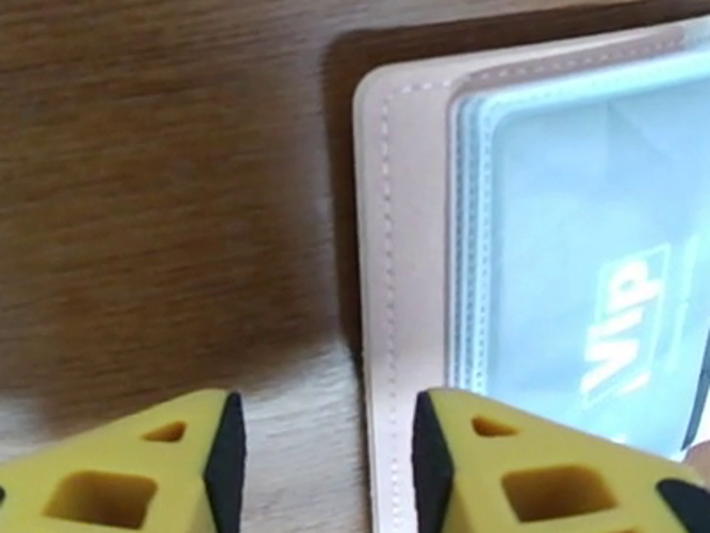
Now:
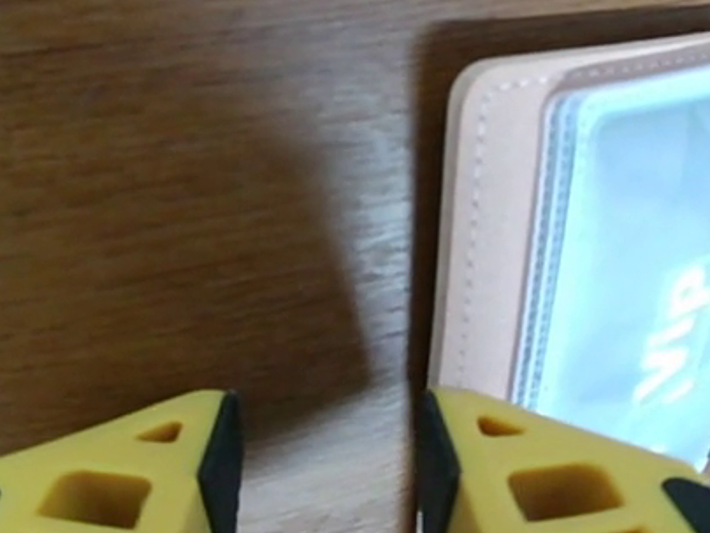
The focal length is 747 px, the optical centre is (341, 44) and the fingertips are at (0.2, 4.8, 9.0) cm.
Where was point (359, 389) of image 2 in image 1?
[300, 369]
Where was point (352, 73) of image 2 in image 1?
[263, 81]
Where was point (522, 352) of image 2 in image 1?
[453, 339]
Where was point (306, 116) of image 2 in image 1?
[221, 122]
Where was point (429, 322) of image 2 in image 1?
[358, 308]
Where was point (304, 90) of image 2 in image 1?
[219, 98]
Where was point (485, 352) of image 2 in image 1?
[415, 337]
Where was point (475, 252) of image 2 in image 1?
[392, 243]
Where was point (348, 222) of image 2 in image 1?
[272, 216]
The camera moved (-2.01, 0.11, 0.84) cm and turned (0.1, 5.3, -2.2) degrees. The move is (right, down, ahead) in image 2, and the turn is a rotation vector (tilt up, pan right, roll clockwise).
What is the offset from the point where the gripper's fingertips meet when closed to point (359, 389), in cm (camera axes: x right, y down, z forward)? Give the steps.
In image 1: (300, 369)
Lens distortion: small
Without the rotation = (300, 369) rotated by (-0.1, -5.3, 2.2) degrees = (217, 371)
Shift in x = 217 − 359 = -142 px
Pixels from centre = 217 − 341 = -124 px
Depth = (focal length × move right − pixels from centre × move ahead) / shift = (747 × (-2.01) − (-124) × 0.84) / (-142) = (-1501.47 − (-104.16)) / (-142) = -1397.31 / (-142) = 9.8 cm
Right of the camera ≈ 0.3 cm
Down from the camera ≈ 5.0 cm
From the fingertips = (right, down, depth) − fingertips = (0.3, 5.0, 9.8) − (0.2, 4.8, 9.0) = (0.1, 0.2, 0.8) cm
Between the fingers? maybe
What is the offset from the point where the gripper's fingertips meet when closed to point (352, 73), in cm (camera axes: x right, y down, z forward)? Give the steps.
In image 1: (263, 81)
Lens distortion: small
Without the rotation = (263, 81) rotated by (-0.1, -5.3, 2.2) degrees = (191, 78)
Shift in x = 191 − 352 = -161 px
Pixels from centre = 191 − 341 = -150 px
Depth = (focal length × move right − pixels from centre × move ahead) / shift = (747 × (-2.01) − (-150) × 0.84) / (-161) = (-1501.47 − (-126)) / (-161) = -1375.47 / (-161) = 8.5 cm
Right of the camera = (x − centre x) × depth / focal length = (352 − 341) × 8.5 / 747 = 0.1 cm
Down from the camera = (y − centre y) × depth / focal length = (73 − 44) × 8.5 / 747 = 0.3 cm
From the fingertips = (right, down, depth) − fingertips = (0.1, 0.3, 8.5) − (0.2, 4.8, 9.0) = (-0.1, -4.5, -0.5) cm
Between the fingers? no
